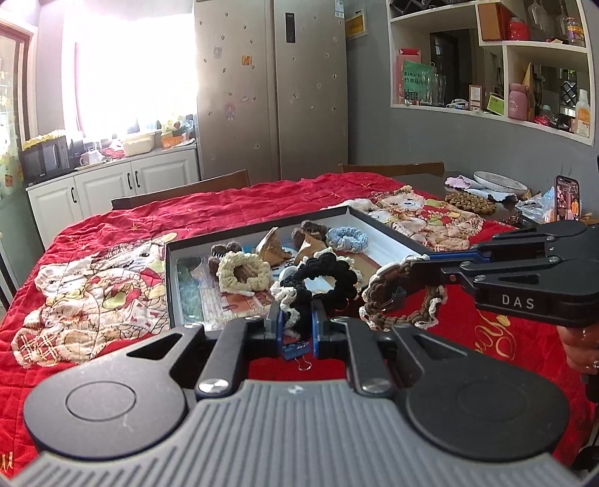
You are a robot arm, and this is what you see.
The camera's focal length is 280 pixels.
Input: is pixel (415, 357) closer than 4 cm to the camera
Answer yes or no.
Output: No.
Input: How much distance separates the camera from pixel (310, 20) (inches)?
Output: 50.5 in.
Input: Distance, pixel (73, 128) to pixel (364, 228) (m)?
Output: 2.256 m.
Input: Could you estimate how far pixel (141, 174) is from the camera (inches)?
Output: 63.7 in.
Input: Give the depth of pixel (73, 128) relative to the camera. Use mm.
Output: 1496 mm.
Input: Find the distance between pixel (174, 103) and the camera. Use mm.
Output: 1881 mm.
